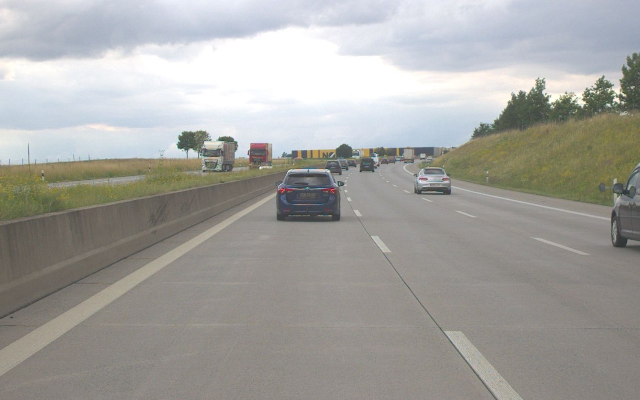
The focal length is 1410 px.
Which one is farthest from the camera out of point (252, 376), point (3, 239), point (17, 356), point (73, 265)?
point (73, 265)

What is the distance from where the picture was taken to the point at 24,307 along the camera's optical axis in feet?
48.1

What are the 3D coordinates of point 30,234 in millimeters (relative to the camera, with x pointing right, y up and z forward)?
(-3180, -374, 15521)

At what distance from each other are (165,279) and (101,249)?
1712 millimetres

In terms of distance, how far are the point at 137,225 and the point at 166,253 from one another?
0.76 meters

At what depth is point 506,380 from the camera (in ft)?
33.5

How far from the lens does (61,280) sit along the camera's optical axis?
16.7 m

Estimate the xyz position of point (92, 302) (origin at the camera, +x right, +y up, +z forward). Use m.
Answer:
(-2.54, -1.13, 15.76)

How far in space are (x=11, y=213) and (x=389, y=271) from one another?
6.65m

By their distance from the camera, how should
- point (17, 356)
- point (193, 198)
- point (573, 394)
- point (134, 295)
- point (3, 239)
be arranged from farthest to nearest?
point (193, 198), point (134, 295), point (3, 239), point (17, 356), point (573, 394)

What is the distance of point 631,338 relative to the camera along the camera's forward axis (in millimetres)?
12697

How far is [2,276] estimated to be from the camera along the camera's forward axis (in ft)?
46.0

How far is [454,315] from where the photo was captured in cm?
1461

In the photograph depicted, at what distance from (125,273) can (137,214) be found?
465cm

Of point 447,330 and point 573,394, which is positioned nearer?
point 573,394

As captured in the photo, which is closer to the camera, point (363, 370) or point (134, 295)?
point (363, 370)

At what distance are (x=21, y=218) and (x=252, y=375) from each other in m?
6.62

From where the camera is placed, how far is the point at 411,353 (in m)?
11.7

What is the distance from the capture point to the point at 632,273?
20.2 m

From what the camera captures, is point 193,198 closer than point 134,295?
No

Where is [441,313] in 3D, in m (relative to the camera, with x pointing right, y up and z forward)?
(1.27, -1.18, 14.79)

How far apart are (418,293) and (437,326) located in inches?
137

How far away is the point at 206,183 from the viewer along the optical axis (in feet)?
131
